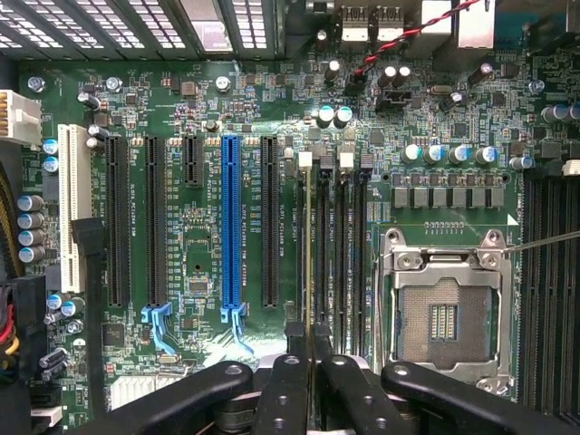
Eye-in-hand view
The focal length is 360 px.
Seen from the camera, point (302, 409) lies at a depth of 0.08 m.
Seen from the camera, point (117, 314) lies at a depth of 0.20 m.
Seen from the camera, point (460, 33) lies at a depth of 0.16 m.
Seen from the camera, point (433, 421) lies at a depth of 0.09 m.
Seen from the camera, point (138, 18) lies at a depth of 0.15 m.
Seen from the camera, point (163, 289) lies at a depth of 0.19 m.
